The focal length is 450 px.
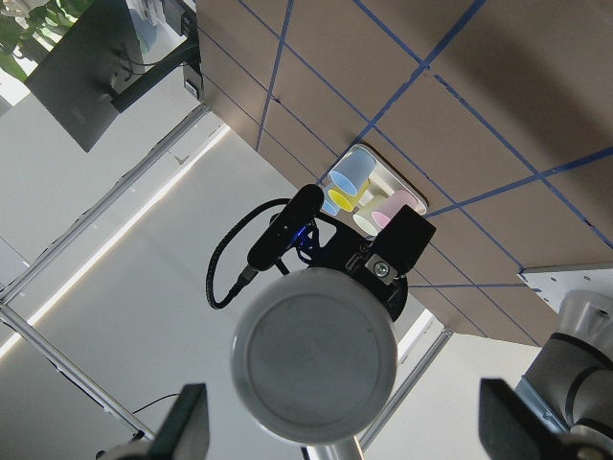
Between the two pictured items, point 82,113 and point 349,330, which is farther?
point 82,113

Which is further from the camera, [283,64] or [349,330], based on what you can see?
[283,64]

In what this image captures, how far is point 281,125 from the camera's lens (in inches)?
47.70

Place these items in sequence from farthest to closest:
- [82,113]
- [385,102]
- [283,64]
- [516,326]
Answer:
[82,113]
[516,326]
[283,64]
[385,102]

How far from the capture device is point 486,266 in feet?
3.291

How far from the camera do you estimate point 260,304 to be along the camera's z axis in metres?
0.137

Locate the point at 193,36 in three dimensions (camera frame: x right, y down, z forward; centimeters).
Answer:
(-32.2, -55.2, 125.8)

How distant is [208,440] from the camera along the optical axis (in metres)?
0.145

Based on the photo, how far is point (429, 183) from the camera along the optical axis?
896 mm

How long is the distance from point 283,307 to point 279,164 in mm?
1378

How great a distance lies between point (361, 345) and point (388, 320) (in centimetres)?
1.2

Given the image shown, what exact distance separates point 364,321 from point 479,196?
0.743 metres

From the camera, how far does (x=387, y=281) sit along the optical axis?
0.310 m

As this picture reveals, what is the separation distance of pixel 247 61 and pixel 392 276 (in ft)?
2.897

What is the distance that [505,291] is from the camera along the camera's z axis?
1.021 metres

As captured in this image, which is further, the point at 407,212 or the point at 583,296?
the point at 583,296

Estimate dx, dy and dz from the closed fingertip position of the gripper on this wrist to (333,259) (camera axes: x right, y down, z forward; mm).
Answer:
(9, -35, 209)

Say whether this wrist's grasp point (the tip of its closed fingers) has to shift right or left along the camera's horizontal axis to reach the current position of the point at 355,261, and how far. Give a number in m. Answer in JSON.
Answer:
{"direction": "right", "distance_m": 0.024}

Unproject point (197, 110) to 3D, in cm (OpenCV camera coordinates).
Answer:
(-37.7, -41.5, 152.7)

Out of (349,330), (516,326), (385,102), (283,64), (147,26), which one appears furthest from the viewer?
(147,26)

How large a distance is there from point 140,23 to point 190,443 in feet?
4.889

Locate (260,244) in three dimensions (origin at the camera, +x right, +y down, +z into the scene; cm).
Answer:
(-4.3, 1.2, 40.4)

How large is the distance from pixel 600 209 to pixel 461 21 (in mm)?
323

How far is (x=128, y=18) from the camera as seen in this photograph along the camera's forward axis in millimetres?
1128

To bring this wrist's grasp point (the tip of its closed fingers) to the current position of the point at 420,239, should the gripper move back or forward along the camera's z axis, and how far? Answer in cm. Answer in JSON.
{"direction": "forward", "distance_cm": 15.6}

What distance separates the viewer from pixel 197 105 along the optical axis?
168.6 centimetres

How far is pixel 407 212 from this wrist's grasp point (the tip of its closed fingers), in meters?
0.188
